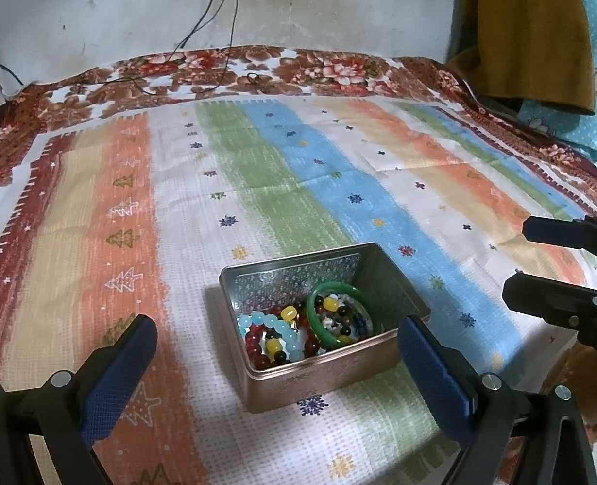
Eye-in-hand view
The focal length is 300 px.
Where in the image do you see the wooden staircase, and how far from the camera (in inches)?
I can't tell, because I don't see any wooden staircase.
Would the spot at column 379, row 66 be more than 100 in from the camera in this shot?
No.
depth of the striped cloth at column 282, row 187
Somewhere near 17.0 in.
